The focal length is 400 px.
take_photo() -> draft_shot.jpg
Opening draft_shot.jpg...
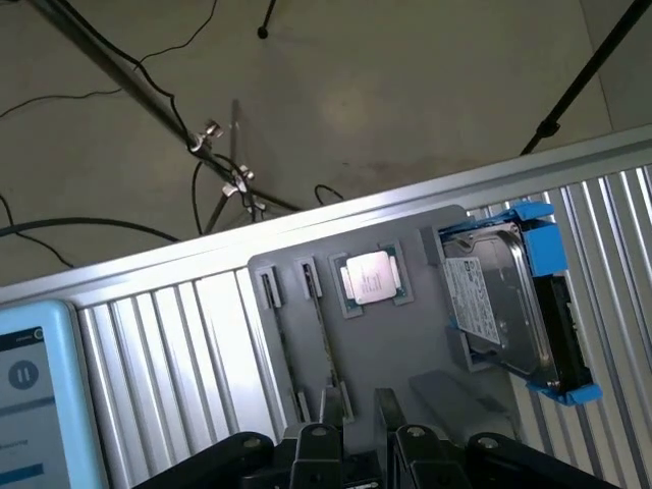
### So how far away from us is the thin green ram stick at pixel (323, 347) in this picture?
0.360 metres

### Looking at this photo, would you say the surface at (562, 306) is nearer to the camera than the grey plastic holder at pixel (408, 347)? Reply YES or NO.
YES

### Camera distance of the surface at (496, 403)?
0.363 metres

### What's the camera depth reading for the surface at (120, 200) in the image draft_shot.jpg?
1.206 metres

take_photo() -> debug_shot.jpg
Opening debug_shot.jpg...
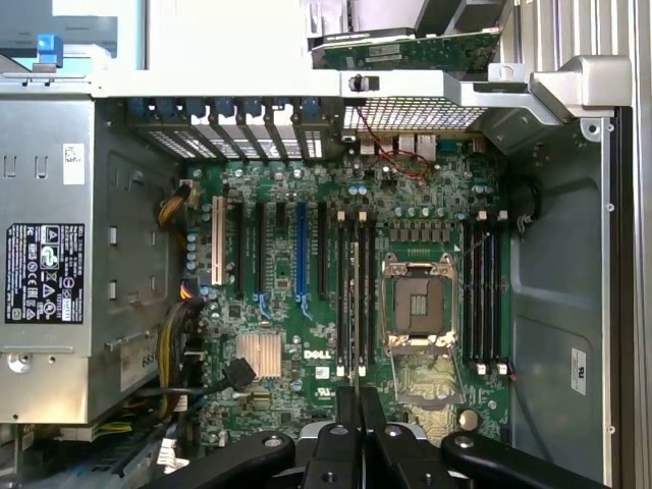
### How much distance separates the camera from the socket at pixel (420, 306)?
0.397 metres

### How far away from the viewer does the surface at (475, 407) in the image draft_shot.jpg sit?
0.261 metres

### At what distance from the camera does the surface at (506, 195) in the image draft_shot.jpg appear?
0.382 metres

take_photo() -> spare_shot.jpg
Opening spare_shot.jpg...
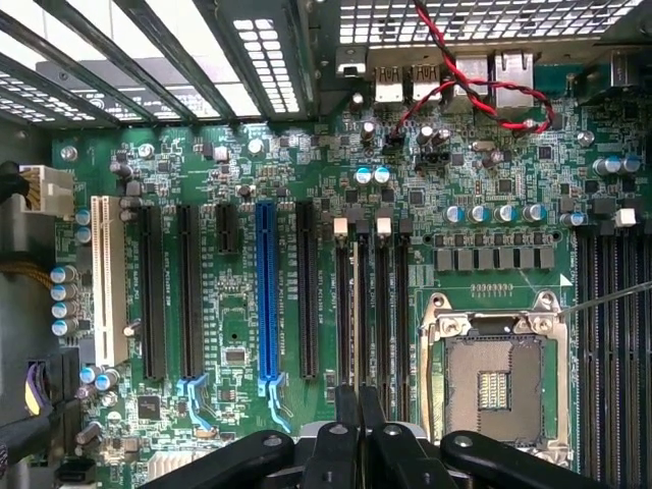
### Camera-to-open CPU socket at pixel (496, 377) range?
0.207 metres

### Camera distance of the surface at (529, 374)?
0.206 metres

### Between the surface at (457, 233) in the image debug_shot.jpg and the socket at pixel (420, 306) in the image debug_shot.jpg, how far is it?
0.082 metres

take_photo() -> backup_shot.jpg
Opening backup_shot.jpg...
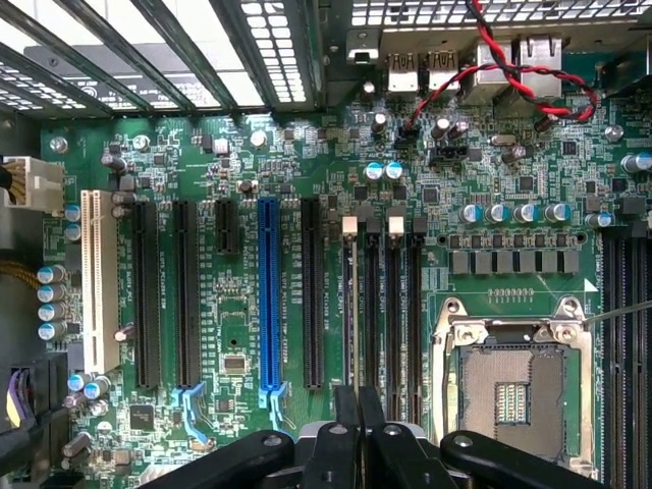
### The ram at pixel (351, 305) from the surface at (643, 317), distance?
0.140 metres

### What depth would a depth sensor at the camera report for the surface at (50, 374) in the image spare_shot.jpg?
0.191 metres

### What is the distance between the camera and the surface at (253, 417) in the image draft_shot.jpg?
0.364 metres

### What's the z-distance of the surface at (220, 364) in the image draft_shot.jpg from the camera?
0.366 metres

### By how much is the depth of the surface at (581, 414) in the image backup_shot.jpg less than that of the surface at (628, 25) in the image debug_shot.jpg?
0.229 metres

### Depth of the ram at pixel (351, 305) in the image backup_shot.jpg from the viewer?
0.195 metres

